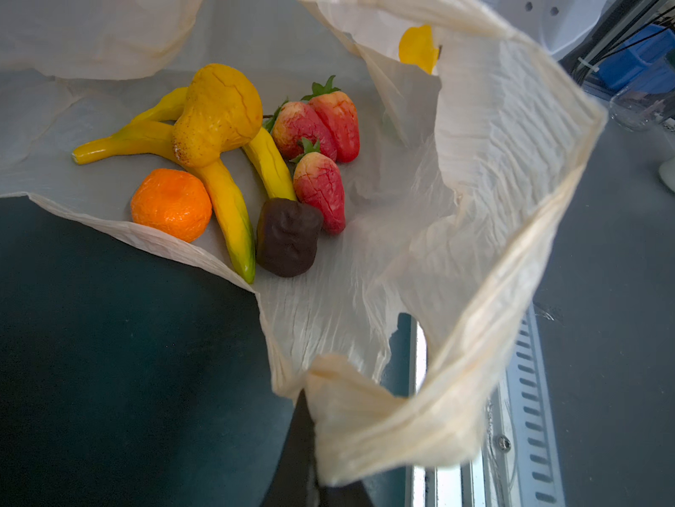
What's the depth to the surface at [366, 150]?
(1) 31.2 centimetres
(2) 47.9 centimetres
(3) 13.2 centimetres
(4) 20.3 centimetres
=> 1
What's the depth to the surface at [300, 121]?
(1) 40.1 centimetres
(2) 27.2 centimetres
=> 2
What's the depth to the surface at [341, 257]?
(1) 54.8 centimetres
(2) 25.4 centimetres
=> 2
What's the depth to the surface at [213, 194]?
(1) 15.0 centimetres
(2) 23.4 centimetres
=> 2
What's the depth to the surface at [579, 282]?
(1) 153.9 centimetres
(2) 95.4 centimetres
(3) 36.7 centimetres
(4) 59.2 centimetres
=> 3
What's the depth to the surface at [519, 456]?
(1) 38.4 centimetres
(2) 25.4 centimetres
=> 2
